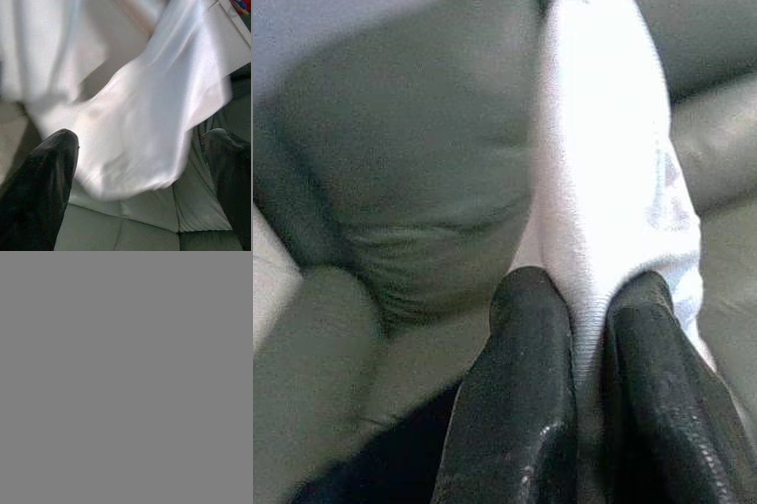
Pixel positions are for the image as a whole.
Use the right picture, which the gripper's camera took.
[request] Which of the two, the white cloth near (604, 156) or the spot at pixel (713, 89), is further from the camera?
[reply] Looks like the spot at pixel (713, 89).
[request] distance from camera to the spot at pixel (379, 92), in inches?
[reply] 34.5 inches.
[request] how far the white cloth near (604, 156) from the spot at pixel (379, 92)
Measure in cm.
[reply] Close to 86.5 centimetres.
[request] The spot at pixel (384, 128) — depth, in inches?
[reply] About 34.5 inches from the camera.
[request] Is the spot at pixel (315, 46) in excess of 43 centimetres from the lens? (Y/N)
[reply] Y
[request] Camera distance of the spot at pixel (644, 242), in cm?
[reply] It's about 8.5 centimetres away.
